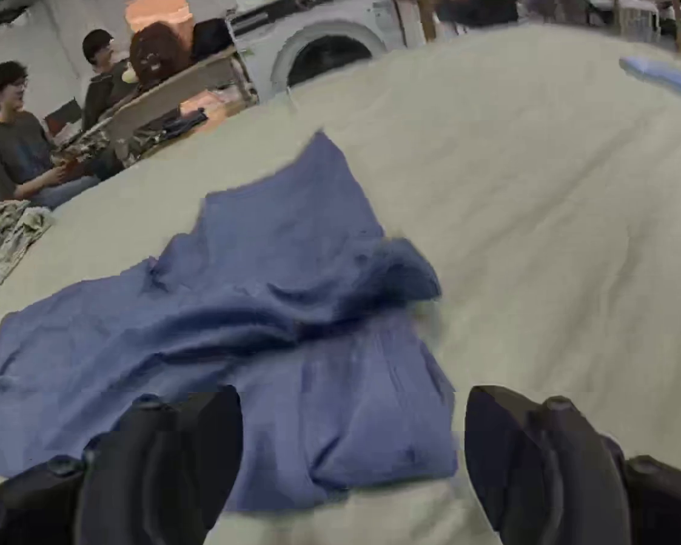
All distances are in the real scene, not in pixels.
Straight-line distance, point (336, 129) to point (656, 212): 38.7 centimeters.
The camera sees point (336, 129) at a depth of 44.2 centimeters.
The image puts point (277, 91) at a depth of 116.0 centimeters.
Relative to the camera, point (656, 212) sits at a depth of 16.9 centimeters.
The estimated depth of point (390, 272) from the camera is 17.9 centimeters.
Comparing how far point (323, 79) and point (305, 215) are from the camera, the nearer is point (305, 215).
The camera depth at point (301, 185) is 31.7 centimeters.
